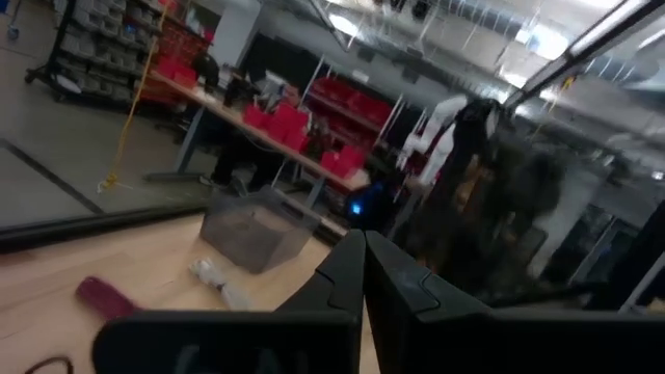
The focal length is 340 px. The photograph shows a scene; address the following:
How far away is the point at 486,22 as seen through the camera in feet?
11.349

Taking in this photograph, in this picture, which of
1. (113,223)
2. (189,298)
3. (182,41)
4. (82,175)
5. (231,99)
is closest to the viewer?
(189,298)

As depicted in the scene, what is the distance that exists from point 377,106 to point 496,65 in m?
1.502

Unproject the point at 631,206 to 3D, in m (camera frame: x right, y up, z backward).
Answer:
(3.757, -0.202, -4.223)

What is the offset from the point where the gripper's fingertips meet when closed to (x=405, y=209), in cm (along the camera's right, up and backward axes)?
(45.4, -10.6, -210.5)

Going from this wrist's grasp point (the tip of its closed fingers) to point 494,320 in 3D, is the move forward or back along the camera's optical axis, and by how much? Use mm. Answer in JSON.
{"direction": "back", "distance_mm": 72}

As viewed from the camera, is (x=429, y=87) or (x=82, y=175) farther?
(x=429, y=87)

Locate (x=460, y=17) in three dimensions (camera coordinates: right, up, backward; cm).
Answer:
(140.7, 193.9, -373.8)

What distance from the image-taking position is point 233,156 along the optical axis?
3.408 meters

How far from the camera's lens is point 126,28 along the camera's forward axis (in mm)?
3702

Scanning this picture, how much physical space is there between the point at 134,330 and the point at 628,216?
562.7 cm

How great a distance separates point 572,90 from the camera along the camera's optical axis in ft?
11.940

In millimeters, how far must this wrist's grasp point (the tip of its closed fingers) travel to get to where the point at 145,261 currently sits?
398

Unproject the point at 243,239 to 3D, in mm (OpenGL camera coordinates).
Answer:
(-138, -74, -508)

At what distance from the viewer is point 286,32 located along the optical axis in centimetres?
495.9

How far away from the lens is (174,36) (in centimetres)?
402.9

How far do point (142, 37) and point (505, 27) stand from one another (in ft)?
13.083

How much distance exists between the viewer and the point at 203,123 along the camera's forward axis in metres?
3.012

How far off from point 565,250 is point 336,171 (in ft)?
12.713

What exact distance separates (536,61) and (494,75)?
50.2 cm

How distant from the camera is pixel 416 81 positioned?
446.4 cm

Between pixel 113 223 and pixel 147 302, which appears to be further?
pixel 113 223

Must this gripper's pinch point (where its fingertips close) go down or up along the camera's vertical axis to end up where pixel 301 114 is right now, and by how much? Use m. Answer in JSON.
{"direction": "up", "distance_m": 0.562}

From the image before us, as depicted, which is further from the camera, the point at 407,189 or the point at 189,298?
the point at 407,189

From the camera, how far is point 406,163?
241.3 centimetres

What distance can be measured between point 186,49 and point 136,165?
2.021 meters

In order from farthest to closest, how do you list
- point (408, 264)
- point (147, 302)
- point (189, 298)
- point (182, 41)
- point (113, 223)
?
point (182, 41)
point (113, 223)
point (189, 298)
point (147, 302)
point (408, 264)
